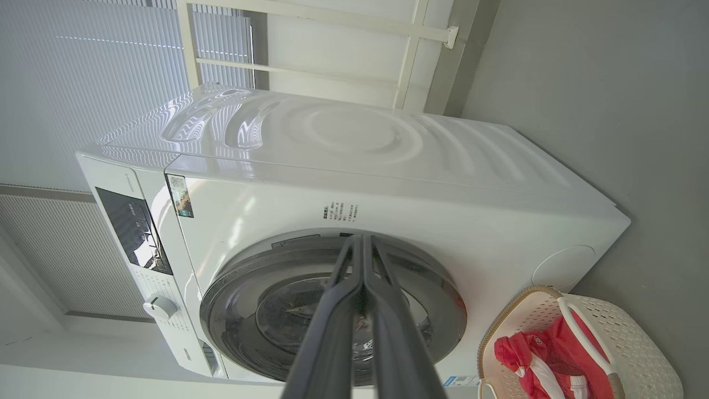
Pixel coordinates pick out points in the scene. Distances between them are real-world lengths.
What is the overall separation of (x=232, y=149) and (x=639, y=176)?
2.336ft

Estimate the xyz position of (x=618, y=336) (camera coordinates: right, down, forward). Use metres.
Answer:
(0.379, 0.162, 0.368)

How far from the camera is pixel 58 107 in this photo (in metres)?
1.249

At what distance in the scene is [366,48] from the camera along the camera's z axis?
1185 millimetres

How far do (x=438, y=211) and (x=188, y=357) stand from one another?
672mm

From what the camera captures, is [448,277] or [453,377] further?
[453,377]

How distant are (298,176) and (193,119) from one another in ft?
0.977

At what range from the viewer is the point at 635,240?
0.452 metres

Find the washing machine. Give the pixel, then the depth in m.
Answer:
[343,138], 0.564 m

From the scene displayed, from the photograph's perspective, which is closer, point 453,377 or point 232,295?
point 232,295

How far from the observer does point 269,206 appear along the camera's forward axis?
40.2 cm

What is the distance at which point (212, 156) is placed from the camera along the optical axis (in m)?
0.430

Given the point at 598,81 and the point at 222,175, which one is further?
the point at 598,81

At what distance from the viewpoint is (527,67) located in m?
0.786

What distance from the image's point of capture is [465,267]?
1.537 ft

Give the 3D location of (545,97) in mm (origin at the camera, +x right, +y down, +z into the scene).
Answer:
(512, -331, 702)

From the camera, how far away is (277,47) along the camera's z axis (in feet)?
3.907

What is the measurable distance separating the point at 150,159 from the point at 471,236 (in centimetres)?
50.5
